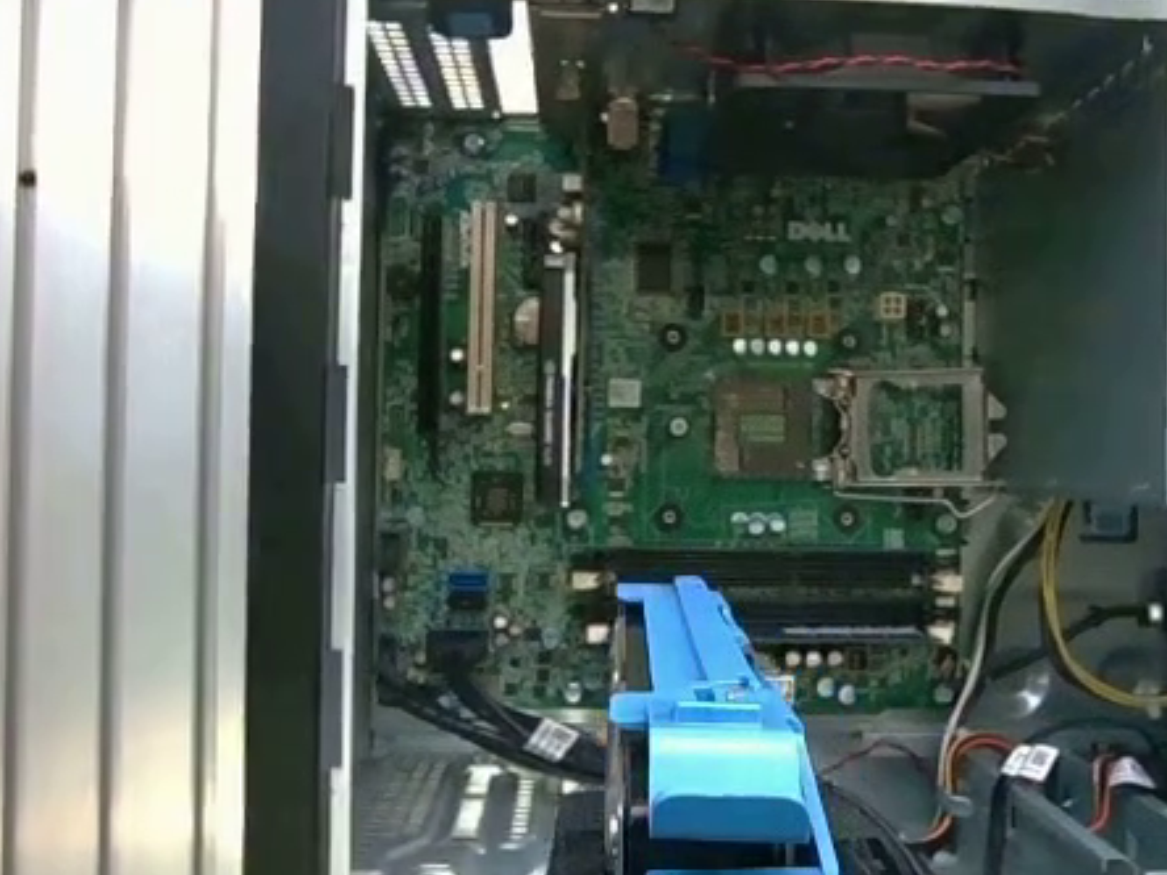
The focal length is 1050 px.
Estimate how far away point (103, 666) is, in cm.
43.9
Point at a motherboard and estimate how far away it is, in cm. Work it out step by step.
Position in the image: (653, 377)
Endpoints: (382, 413), (979, 419)
Size in pixels = √((979 - 382)² + (419 - 413)²) = 597 px
Physical size ≈ 24.3 cm
Distance = focal length · physical size / size in pixels = 1050 · 24.3 / 597 = 42.7 cm
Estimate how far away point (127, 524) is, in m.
0.44
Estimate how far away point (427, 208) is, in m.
0.43
